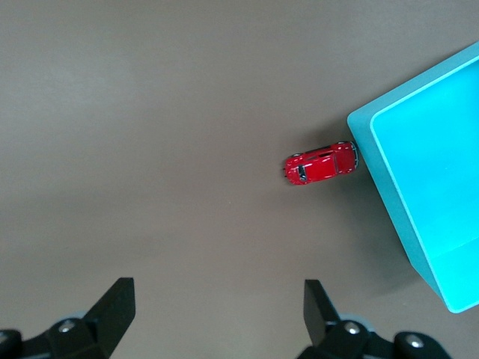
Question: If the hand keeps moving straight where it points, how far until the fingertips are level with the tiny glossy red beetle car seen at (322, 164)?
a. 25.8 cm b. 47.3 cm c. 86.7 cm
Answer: a

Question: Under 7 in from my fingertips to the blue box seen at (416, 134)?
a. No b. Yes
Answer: a

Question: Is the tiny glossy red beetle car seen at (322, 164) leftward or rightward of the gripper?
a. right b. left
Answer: a

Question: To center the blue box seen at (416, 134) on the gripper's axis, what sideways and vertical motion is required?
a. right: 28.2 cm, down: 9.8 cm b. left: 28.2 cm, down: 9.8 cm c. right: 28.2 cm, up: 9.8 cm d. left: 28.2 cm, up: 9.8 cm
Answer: c

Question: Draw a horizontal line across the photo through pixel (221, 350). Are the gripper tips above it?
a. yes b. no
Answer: a

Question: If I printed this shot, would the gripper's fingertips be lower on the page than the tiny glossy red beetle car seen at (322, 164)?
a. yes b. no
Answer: a

